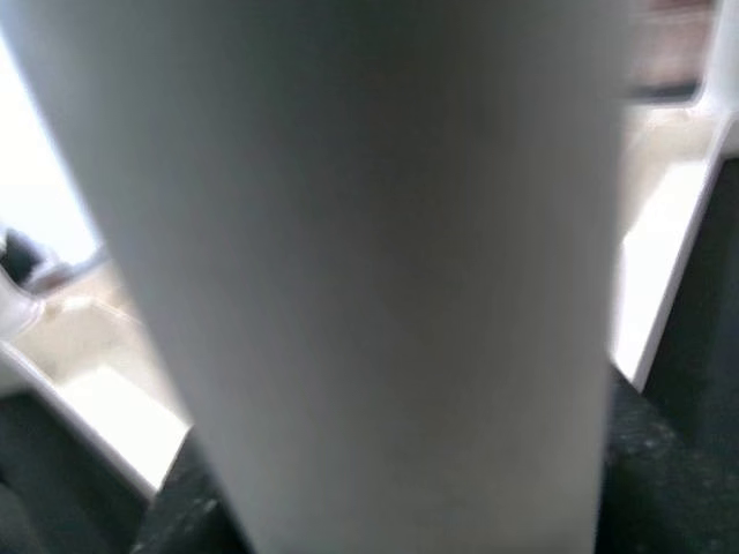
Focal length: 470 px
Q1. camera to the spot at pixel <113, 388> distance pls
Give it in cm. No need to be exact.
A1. In this image, the depth of the spot at pixel <113, 388> is roughly 32 cm.

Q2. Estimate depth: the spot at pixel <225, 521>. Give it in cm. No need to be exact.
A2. The spot at pixel <225, 521> appears at a camera distance of 7 cm.

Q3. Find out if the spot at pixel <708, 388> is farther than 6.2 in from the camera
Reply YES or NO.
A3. YES

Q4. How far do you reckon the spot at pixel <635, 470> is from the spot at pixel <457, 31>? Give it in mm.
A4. A string stretched from the spot at pixel <635, 470> to the spot at pixel <457, 31> would measure 58 mm.

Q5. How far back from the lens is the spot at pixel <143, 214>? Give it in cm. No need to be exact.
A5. Relative to the camera, the spot at pixel <143, 214> sits at a depth of 5 cm.

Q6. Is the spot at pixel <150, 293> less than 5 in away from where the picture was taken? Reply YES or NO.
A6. YES

